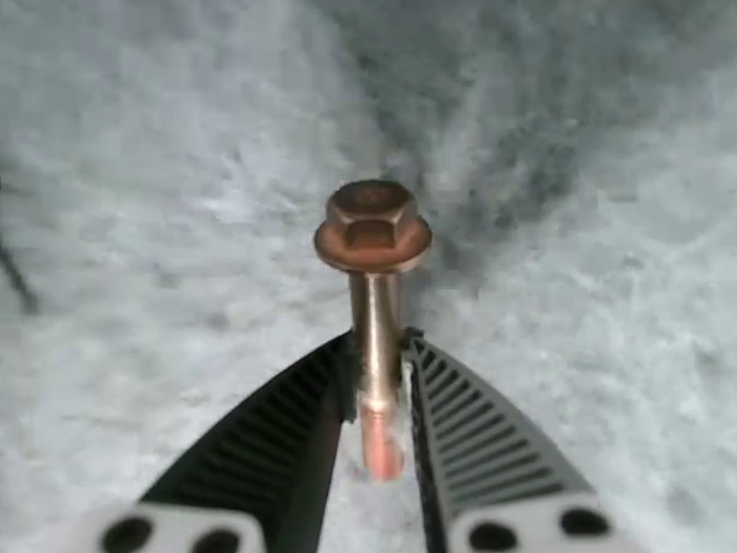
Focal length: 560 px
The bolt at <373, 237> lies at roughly 10.0 cm from the camera.
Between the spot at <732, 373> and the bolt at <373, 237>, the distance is 9.2 cm.
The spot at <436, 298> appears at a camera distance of 12.9 cm.
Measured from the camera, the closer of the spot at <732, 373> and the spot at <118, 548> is the spot at <118, 548>.
